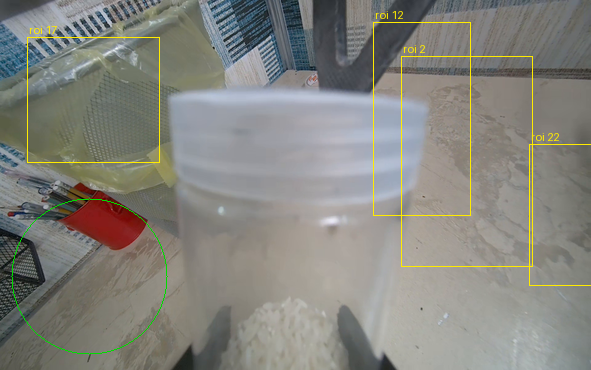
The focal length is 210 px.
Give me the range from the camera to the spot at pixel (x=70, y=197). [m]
around 0.360 meters
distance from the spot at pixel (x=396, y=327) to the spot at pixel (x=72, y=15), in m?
around 0.661 meters
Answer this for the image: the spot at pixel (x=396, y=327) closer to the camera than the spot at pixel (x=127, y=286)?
yes
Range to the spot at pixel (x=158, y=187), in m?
around 0.257 meters
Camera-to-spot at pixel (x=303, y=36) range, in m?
around 0.683 meters
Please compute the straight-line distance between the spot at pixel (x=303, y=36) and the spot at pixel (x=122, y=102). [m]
around 0.657 meters
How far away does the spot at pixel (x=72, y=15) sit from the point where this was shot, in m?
around 0.358 meters
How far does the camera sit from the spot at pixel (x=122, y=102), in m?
around 0.184 meters
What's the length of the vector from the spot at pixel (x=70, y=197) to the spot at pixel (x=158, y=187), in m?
around 0.240 meters
